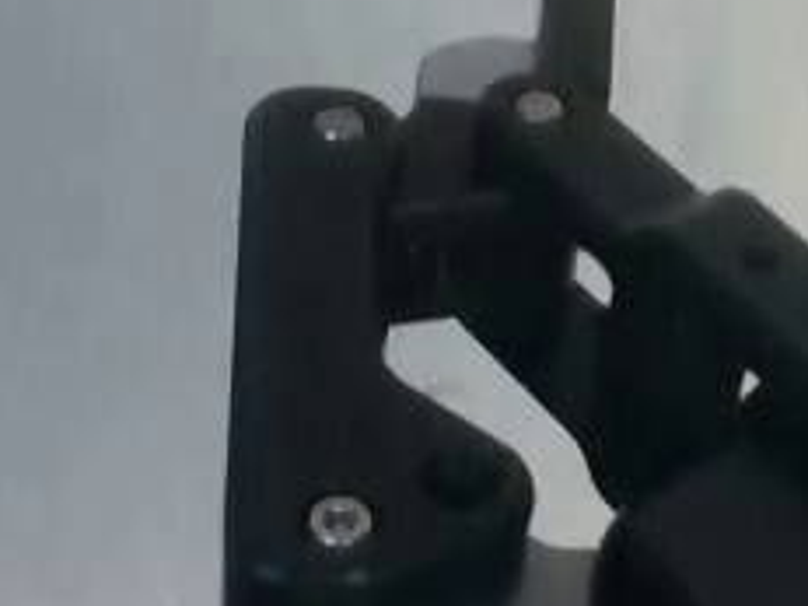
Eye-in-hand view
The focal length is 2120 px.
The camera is 14.4 inches above the table.
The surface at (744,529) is 10.4 inches above the table.
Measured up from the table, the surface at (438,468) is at 10.0 inches.
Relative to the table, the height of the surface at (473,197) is 8.7 inches.
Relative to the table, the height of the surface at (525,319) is 8.8 inches.
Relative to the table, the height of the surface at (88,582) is 0.0 inches.
